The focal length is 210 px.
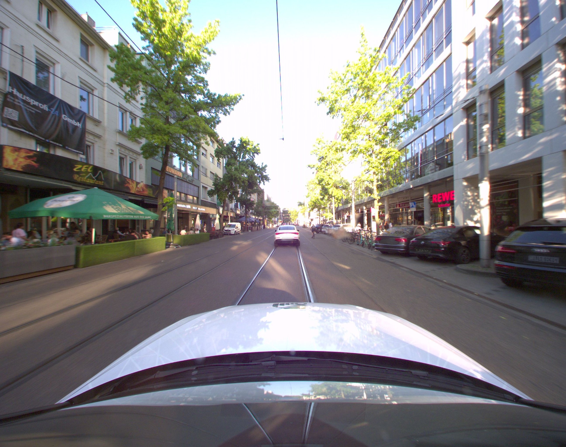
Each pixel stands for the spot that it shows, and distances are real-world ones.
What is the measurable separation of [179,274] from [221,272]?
123 cm

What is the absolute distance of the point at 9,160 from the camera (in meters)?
8.46

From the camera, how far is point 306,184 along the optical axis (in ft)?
145

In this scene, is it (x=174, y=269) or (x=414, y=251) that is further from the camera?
(x=414, y=251)

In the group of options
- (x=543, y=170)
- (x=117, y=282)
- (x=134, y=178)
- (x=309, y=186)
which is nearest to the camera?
(x=117, y=282)

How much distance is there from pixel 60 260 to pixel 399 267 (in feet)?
39.9

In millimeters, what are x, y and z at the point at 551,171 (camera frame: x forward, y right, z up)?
(7342, 9173, 1725)

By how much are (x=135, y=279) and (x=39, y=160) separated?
28.6 feet

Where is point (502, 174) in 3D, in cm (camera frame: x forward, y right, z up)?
(1105, 1125, 246)

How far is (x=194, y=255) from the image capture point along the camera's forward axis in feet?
34.9

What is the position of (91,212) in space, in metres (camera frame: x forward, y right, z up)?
(8.61, -7.96, 0.39)

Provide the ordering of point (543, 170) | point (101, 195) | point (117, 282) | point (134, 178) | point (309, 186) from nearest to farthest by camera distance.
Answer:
point (117, 282), point (543, 170), point (101, 195), point (134, 178), point (309, 186)

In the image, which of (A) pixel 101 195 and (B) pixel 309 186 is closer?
(A) pixel 101 195

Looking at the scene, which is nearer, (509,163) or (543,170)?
(543,170)

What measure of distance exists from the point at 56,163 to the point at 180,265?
27.5 ft

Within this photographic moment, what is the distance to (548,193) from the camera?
7456mm

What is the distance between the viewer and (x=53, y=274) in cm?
724

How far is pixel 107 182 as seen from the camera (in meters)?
12.9

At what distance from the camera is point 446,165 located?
498 inches

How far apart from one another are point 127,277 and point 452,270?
1024 cm

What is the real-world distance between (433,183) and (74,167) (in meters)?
21.0

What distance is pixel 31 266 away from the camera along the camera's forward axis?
6642 millimetres

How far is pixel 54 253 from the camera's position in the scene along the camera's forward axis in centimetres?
728
